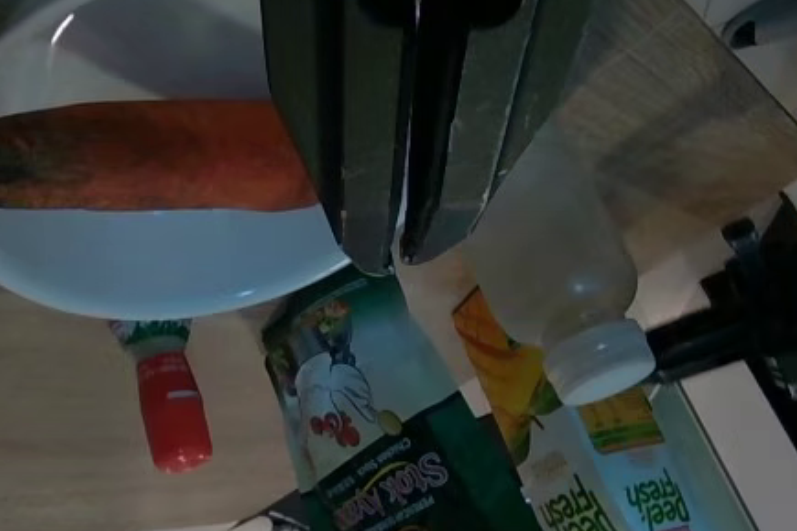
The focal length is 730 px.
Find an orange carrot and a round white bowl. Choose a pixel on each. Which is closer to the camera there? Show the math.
Orange carrot: at (109, 154), depth ≈ 19.7 cm
Round white bowl: at (90, 260), depth ≈ 25.4 cm
Depths: 19.7 < 25.4
Answer: orange carrot
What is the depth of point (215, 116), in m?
0.225
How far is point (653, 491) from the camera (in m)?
0.415
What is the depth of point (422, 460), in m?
0.375
